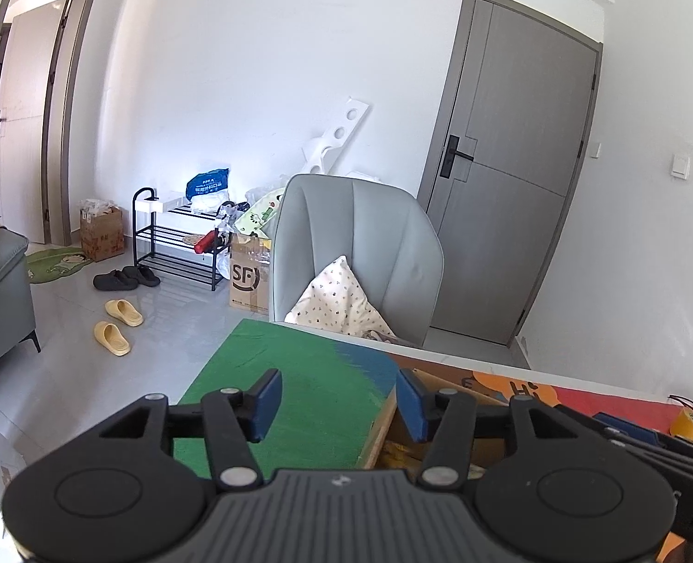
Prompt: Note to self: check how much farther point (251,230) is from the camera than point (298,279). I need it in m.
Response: 0.81 m

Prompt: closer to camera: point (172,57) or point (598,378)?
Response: point (598,378)

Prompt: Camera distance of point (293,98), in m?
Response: 1.60 m

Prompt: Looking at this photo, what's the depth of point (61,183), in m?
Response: 1.71 m

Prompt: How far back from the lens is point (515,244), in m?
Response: 1.75 m

